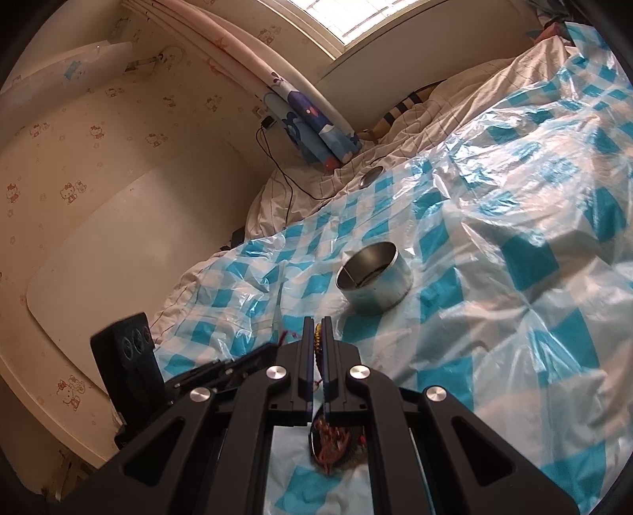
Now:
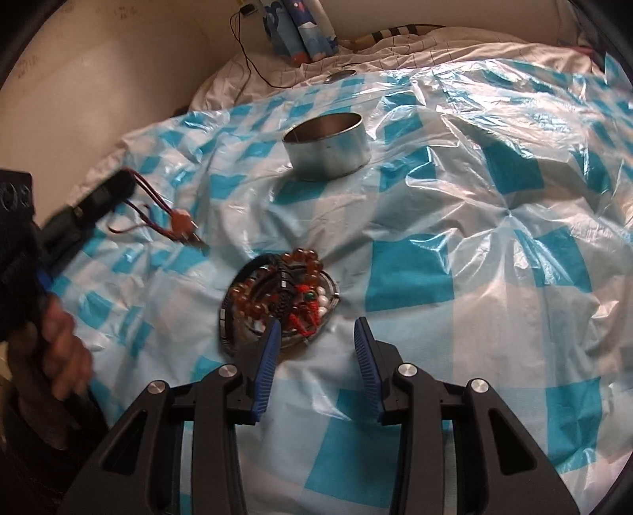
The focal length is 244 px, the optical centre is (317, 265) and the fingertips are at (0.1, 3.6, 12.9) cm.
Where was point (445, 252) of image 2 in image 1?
[470, 372]
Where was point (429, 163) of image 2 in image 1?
[456, 286]
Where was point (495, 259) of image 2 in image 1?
[507, 373]
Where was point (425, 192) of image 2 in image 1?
[454, 320]
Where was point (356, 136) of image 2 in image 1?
[397, 268]
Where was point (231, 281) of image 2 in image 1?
[316, 413]
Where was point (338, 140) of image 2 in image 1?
[382, 278]
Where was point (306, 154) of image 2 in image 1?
[359, 297]
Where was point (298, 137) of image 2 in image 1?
[351, 275]
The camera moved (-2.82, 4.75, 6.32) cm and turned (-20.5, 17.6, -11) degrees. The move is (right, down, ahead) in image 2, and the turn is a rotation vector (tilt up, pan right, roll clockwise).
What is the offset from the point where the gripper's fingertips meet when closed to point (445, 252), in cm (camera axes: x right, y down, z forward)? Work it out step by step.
Match in image 1: (470, 372)
Lens distortion: too large to triangulate
Estimated depth: about 14.3 cm
Right of the camera: about 8.3 cm
Down from the camera: about -0.9 cm
From the fingertips = (right, down, depth) - fingertips = (8.3, -0.9, 14.3) - (0.1, 3.6, 12.9) = (8.2, -4.5, 1.4) cm
Between the fingers? no
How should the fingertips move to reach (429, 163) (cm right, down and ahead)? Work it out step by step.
Match in image 1: (456, 286)
Lens distortion: significant, but it mostly cancels in the depth
Without the rotation = (456, 286) rotated by (20.5, -17.6, 11) degrees = (373, 217)
Parallax in x = 373 - 429 = -56 px
Pixels from centre = 373 - 317 = 56 px
Depth = (focal length * move right - pixels from centre * move ahead) / parallax = (244 * (-2.82) - 56 * 6.32) / (-56) = (-688.08 - 353.92) / (-56) = -1042 / (-56) = 18.6 cm
Right of the camera: about 9.9 cm
Down from the camera: about -9.1 cm
From the fingertips = (right, down, depth) - fingertips = (9.9, -9.1, 18.6) - (0.1, 3.6, 12.9) = (9.8, -12.7, 5.7) cm
Between the fingers? no
